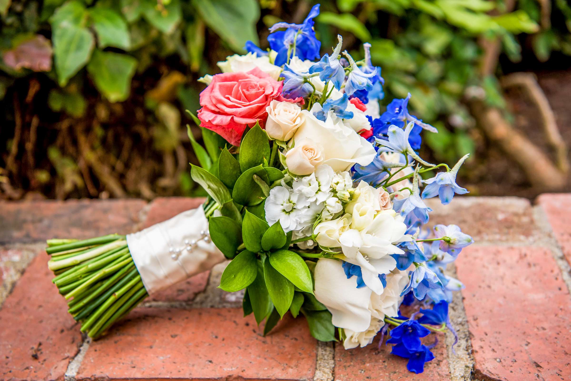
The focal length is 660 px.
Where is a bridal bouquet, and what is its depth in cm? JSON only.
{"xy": [295, 207], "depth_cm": 49.3}
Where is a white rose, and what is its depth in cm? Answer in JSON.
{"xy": [335, 141], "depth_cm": 49.0}
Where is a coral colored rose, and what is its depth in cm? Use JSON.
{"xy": [238, 102], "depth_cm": 50.3}
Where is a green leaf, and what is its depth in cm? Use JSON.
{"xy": [259, 295], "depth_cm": 54.1}
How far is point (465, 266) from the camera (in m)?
0.651
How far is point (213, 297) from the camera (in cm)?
62.9
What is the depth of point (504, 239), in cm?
68.7
